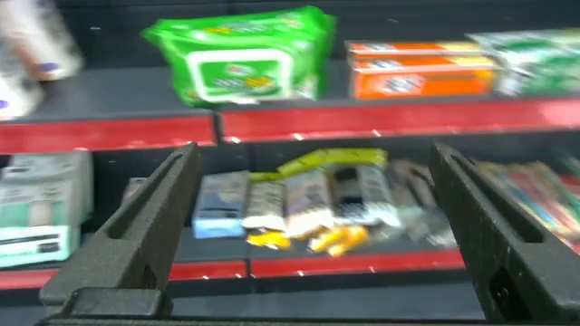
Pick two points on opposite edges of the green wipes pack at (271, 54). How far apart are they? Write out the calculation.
True span ≈ 19.2 cm
Edges: (168, 61), (329, 51)
Span in pixels = √((329 - 168)² + (61 - 51)²) = 161 px
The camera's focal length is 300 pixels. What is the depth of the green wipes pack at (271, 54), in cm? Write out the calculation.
Depth = focal length × true span / span in pixels = 300 × 19.2 / 161 = 35.8 cm
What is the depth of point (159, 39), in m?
0.340
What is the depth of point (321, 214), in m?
0.672
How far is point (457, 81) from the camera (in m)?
0.395
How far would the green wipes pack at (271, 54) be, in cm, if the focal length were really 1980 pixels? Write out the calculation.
Depth = focal length × true span / span in pixels = 1980 × 19.2 / 161 = 236.1 cm
